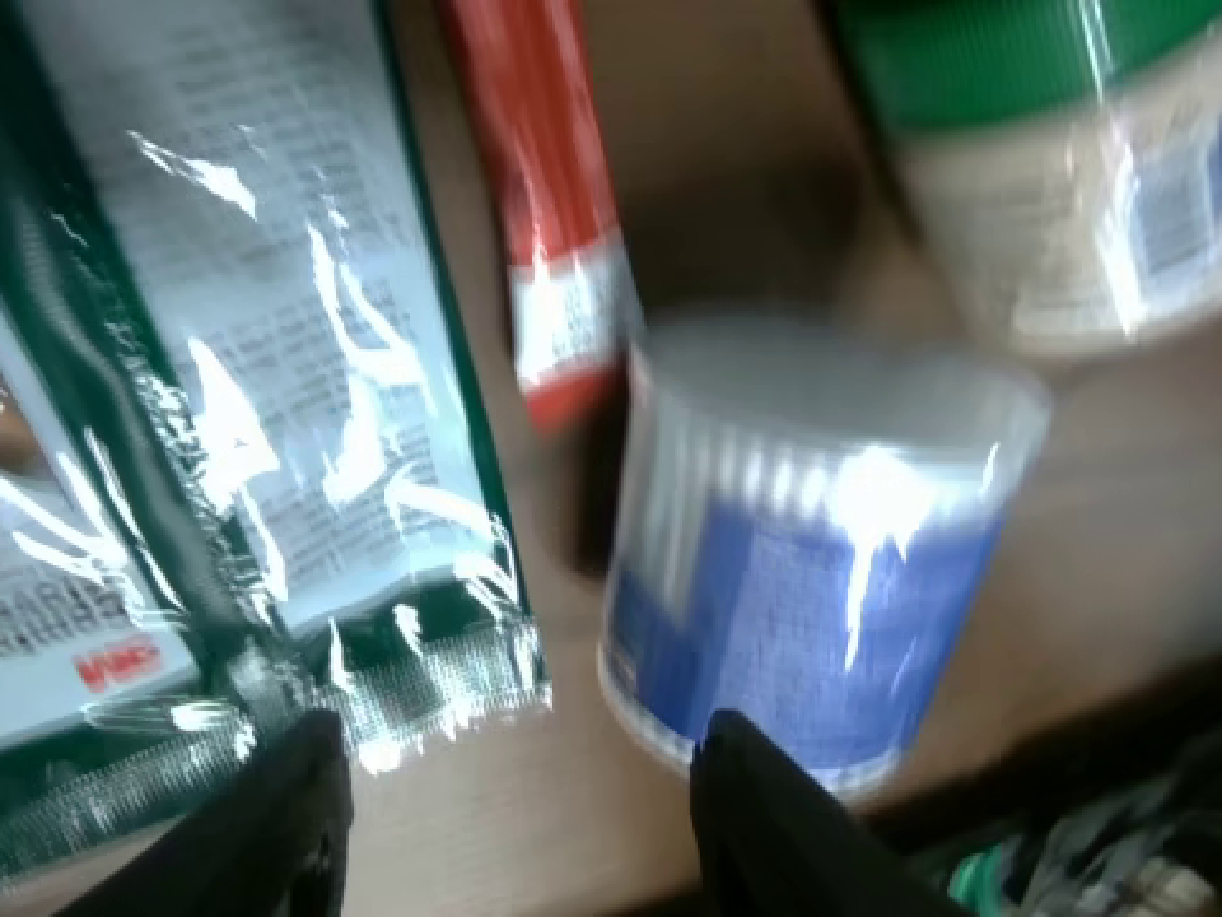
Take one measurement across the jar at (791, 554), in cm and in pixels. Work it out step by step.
Real size ≈ 7.0 cm
Endpoints: (619, 520), (974, 591)
Apparent size = sqrt((974 - 619)^2 + (591 - 520)^2) = 362 px
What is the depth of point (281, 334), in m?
0.15
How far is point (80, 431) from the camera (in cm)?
14.1
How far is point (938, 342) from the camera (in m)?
0.23
